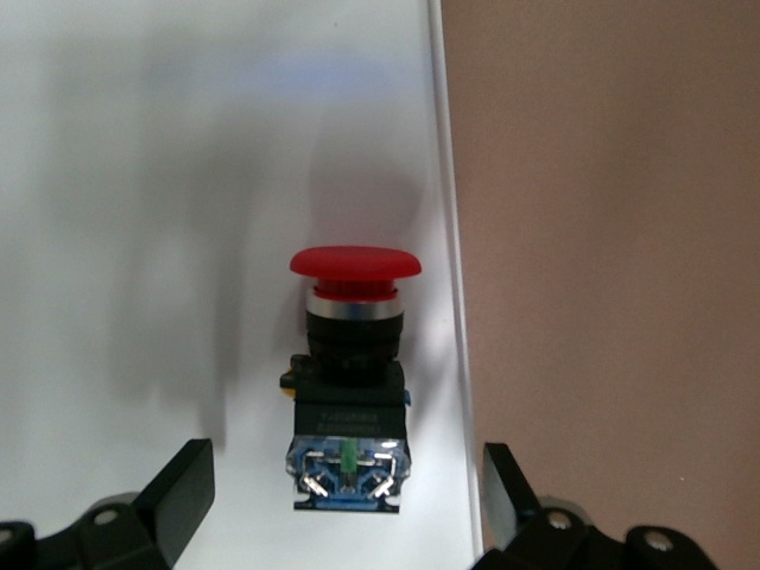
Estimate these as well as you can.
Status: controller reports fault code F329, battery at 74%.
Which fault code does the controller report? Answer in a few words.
Fault code F329
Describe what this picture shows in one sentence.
A red mushroom-head push button switch with a black body lies on a white surface next to a brown area, with two black gripper fingers at the bottom of the view.
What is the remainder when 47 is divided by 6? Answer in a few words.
The remainder is 5
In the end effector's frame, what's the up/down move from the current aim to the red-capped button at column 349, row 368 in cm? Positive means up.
+3.6
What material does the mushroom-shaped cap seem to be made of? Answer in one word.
Plastic
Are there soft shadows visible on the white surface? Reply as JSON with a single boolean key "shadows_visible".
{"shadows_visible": true}
